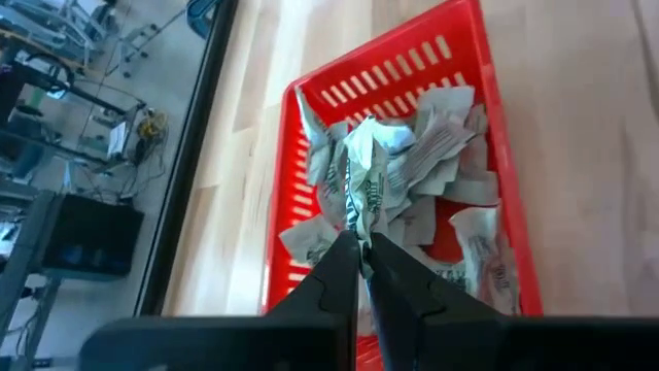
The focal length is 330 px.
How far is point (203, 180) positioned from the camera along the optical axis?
0.34 meters

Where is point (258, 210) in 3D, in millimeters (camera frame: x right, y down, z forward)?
(-59, 18, 270)

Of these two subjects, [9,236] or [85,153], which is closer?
[9,236]

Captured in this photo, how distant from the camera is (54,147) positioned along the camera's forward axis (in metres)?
2.83

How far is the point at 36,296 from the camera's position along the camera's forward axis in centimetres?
253.8

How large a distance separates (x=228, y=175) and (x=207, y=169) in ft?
0.13

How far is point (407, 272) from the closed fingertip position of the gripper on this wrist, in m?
0.04

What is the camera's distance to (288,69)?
309 millimetres

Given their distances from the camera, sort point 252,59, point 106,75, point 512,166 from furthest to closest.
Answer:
1. point 106,75
2. point 252,59
3. point 512,166

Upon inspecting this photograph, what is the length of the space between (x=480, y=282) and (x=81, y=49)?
173.90 inches

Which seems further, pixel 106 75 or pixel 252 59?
pixel 106 75

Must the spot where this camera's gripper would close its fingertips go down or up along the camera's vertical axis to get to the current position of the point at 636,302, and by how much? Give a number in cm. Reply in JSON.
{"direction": "down", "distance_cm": 2.2}

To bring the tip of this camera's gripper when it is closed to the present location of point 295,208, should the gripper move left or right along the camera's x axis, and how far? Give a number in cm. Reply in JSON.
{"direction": "left", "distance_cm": 3.0}

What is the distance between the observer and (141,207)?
244.5 cm

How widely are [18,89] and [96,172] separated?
0.83m

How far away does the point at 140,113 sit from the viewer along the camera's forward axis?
291.3 centimetres

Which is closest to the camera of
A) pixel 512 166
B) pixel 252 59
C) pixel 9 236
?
pixel 512 166

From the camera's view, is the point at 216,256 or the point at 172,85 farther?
the point at 172,85

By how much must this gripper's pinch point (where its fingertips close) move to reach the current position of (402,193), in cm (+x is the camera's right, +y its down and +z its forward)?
(2.2, -1.7, 4.6)

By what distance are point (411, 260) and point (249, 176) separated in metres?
0.23

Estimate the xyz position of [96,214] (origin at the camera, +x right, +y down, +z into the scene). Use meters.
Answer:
(-1.559, 0.173, 2.180)

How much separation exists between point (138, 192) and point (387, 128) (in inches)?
112.80

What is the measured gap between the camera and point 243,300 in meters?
0.25

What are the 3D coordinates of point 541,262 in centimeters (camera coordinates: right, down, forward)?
(9.0, 3.2, 14.2)

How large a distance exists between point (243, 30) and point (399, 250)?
38.5cm

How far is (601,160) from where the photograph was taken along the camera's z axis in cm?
14.0

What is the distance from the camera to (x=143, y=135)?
2.78 metres
